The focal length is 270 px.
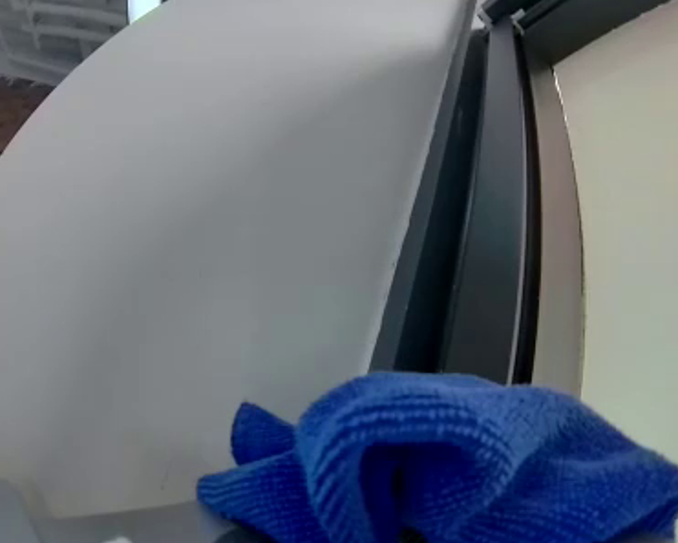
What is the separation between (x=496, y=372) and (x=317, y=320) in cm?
10.8

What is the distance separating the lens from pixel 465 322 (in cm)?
11.5

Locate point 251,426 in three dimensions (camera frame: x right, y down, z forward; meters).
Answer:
(-0.035, 0.056, 0.092)

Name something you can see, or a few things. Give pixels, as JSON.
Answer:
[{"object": "cloth", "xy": [443, 470]}]

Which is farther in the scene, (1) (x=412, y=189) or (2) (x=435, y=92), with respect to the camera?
(2) (x=435, y=92)

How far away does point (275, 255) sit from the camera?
0.554 ft

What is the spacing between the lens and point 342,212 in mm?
195

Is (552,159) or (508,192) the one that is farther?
(552,159)

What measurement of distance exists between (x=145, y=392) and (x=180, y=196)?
0.353ft

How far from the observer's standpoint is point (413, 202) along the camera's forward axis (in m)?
0.215

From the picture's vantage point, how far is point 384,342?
160 millimetres

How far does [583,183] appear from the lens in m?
0.168

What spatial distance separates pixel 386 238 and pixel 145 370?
171 mm

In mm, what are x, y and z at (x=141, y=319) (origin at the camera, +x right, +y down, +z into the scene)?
(-104, 20, 131)

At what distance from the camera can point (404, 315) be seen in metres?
0.149

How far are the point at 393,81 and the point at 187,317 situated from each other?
283mm

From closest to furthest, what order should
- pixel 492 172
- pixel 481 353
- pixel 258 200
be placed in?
pixel 481 353 < pixel 492 172 < pixel 258 200

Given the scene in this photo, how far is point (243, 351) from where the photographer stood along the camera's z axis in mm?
146
